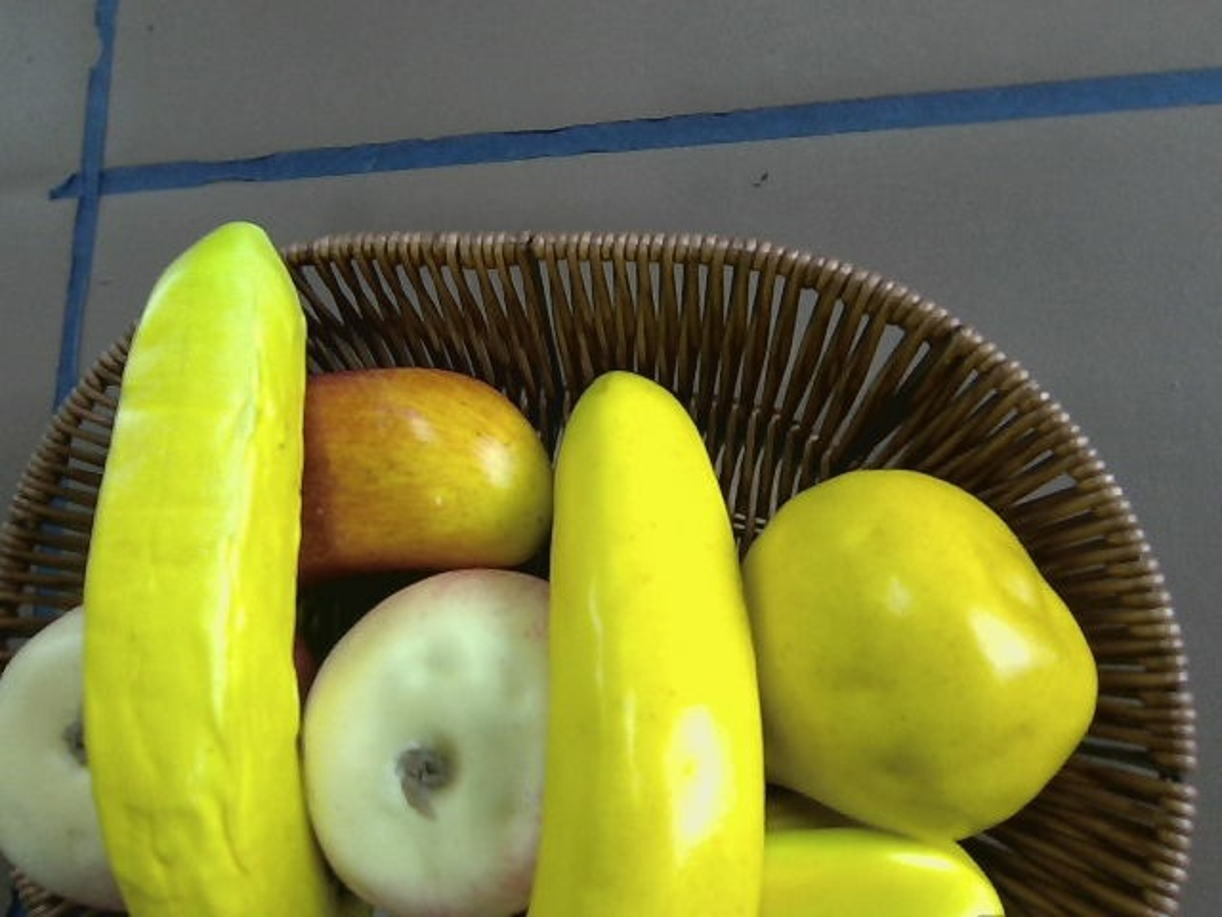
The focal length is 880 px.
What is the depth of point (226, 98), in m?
0.312
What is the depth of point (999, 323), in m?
0.243
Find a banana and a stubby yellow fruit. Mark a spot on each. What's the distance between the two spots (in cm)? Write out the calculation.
Banana: at (642, 520), depth ≈ 17.9 cm
Stubby yellow fruit: at (930, 682), depth ≈ 16.3 cm
Gap across the image ≈ 6.0 cm
Depth gap = 17.9 - 16.3 = 1.6 cm
Straight-line distance = √(gap across the image² + depth gap²) = √(6.0² + 1.6²) = 6.2 cm
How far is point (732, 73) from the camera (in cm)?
26.8
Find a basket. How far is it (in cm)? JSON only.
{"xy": [812, 371], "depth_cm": 23.1}
